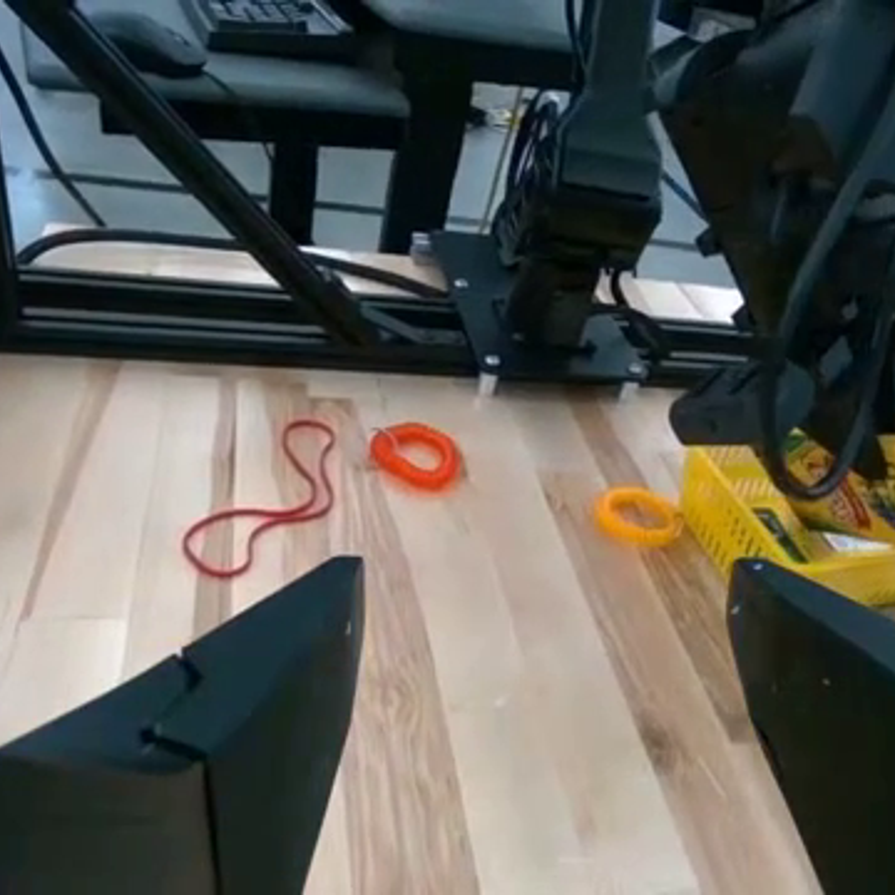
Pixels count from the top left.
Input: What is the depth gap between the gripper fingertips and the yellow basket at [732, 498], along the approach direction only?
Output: 11.5 in or so.
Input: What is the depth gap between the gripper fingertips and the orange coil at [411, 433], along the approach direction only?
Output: 14.5 in or so.
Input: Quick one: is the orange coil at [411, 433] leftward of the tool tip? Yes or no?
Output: Yes.
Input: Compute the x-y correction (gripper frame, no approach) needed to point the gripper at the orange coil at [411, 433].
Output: Move 1.9 in left and 4.2 in down.
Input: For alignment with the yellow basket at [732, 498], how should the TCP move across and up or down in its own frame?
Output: Go 5.0 in right and 4.6 in down.
